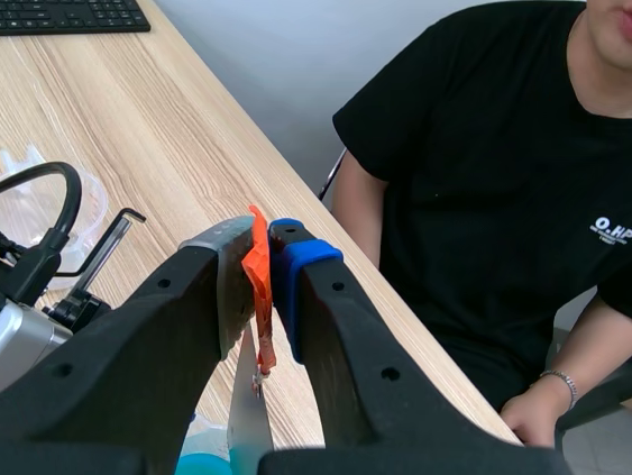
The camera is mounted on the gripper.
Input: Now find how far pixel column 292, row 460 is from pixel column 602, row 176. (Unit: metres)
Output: About 0.609 m
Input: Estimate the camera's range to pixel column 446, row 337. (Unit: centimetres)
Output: About 68.5 cm
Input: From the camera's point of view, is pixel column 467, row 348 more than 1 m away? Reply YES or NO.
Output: NO
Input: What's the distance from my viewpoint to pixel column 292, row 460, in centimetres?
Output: About 4.5 cm
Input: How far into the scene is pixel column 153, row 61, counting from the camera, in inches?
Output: About 25.6 in
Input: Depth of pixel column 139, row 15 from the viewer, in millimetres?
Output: About 689 mm
